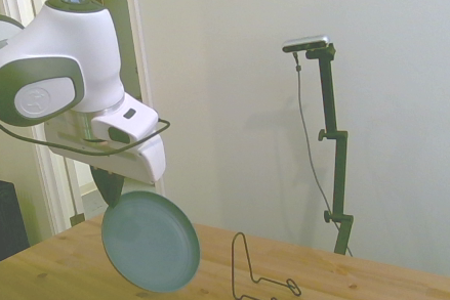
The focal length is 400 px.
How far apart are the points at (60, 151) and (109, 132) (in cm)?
14.0
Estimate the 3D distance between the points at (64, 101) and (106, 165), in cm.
16.2
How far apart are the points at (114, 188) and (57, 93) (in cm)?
23.0
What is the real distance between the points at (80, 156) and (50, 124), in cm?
6.5
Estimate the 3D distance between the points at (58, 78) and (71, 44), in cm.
4.3
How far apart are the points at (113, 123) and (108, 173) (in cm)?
12.5
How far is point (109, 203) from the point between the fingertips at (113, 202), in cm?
1.1
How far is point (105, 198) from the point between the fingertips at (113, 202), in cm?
2.2
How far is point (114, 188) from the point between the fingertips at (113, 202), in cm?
5.3
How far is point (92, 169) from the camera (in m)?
0.65
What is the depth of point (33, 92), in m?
0.45
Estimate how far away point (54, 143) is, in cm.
63.8
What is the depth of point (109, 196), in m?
0.67
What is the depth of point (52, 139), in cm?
63.4
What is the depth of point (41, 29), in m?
0.45
